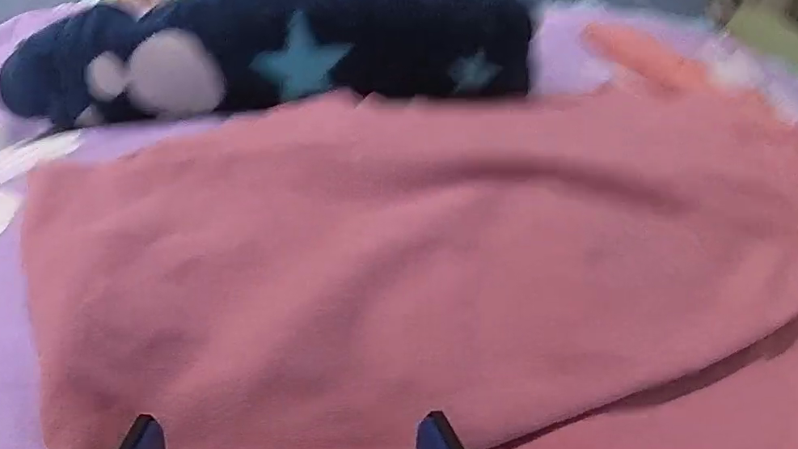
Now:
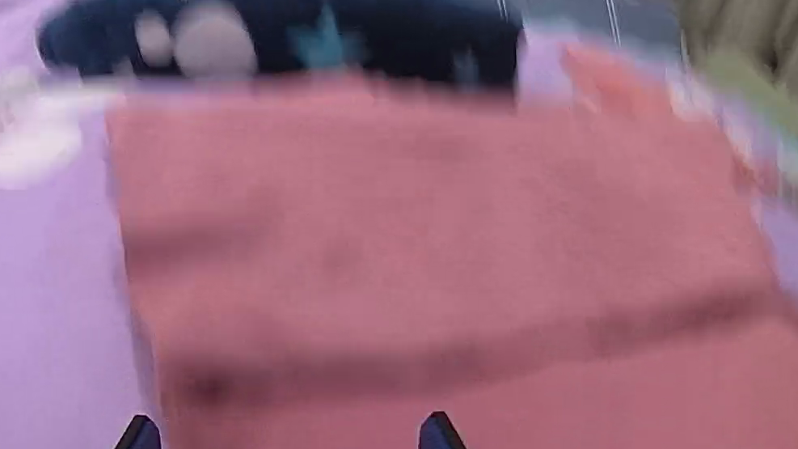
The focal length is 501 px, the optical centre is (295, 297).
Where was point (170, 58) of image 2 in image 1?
[125, 93]
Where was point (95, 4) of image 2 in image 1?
[45, 44]
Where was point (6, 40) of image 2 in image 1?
out of view
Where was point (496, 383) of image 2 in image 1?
out of view
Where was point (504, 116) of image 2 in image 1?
[509, 111]
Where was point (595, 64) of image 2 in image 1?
[621, 35]
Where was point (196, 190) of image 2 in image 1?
[110, 276]
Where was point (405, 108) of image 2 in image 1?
[392, 119]
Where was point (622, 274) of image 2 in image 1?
[672, 318]
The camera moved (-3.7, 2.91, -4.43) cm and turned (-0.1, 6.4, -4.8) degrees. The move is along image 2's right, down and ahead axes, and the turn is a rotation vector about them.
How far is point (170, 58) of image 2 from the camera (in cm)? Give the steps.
Same point in image 1: (125, 93)
Lens distortion: too large to triangulate
Estimated depth ≈ 31.6 cm
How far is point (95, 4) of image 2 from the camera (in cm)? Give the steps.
Same point in image 1: (45, 44)
Lens distortion: too large to triangulate
Estimated depth ≈ 30.1 cm
